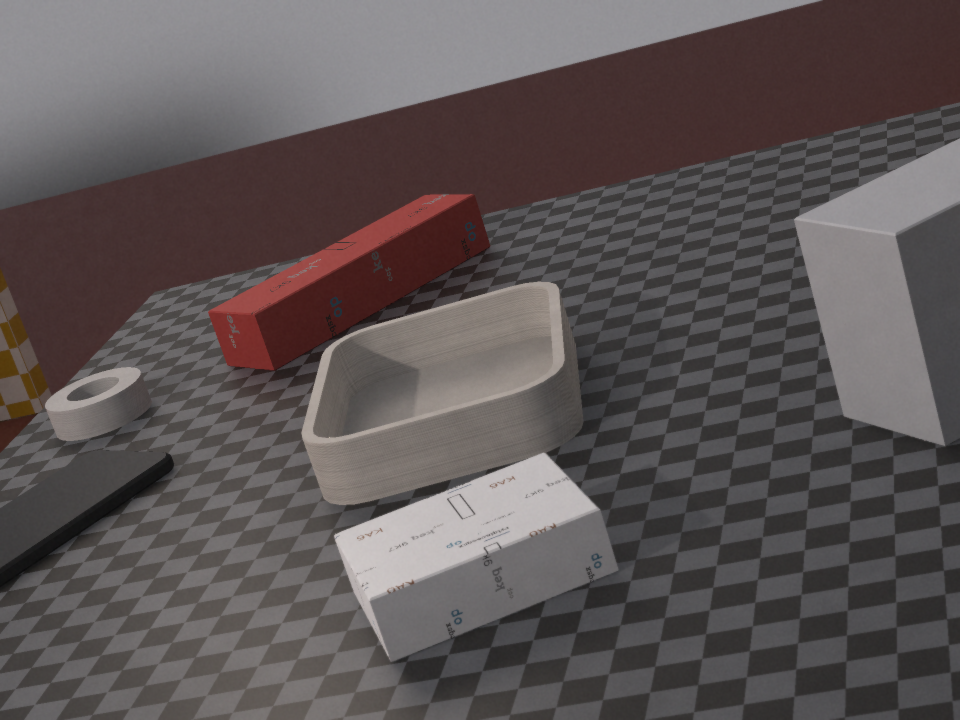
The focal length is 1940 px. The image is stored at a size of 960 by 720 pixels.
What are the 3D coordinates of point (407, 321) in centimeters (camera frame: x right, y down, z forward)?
(-3.9, -2.0, 103.0)

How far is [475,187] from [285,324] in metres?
3.549

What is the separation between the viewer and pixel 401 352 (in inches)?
40.78

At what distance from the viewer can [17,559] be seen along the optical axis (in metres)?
0.940

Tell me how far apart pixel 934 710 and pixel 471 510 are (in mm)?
233

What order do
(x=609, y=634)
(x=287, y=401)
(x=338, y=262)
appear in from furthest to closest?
(x=338, y=262) → (x=287, y=401) → (x=609, y=634)

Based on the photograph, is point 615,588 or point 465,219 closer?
point 615,588

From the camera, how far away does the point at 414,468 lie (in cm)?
89.1

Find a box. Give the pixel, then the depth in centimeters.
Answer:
[348,281], 115.3 centimeters

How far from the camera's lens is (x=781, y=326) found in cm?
94.8

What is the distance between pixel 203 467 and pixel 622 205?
0.357m

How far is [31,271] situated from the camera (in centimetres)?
522.9

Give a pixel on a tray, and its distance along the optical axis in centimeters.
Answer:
(438, 378), 101.7 centimeters

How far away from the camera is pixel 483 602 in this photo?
0.743m

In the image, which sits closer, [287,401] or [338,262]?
[287,401]

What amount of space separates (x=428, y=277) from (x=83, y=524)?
1.016ft

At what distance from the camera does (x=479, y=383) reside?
0.991 m

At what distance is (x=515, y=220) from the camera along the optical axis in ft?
4.161

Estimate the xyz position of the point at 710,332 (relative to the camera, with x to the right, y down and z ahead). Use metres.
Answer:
(0.115, -0.014, 0.970)
